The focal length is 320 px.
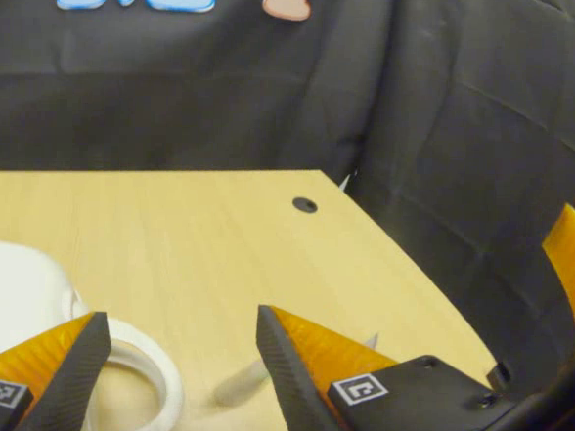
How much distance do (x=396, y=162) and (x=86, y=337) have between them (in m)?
0.864

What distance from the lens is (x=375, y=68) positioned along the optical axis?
2.401 feet

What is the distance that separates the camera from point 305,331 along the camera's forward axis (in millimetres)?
124

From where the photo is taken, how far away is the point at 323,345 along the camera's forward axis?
4.44 inches

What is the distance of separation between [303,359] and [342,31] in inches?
31.99

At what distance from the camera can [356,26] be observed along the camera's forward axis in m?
0.658

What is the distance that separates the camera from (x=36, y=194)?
409mm

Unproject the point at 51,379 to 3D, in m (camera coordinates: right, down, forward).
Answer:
(-0.064, 0.064, 0.063)

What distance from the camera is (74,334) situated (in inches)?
3.82

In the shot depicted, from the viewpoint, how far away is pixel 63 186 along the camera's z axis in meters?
0.453

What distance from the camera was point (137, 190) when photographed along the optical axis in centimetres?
51.7

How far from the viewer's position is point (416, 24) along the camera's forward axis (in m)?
0.648

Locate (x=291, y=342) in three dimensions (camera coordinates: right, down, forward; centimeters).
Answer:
(0.6, 5.7, 11.5)

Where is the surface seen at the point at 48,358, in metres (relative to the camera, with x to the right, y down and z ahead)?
(-0.075, 0.063, 0.075)
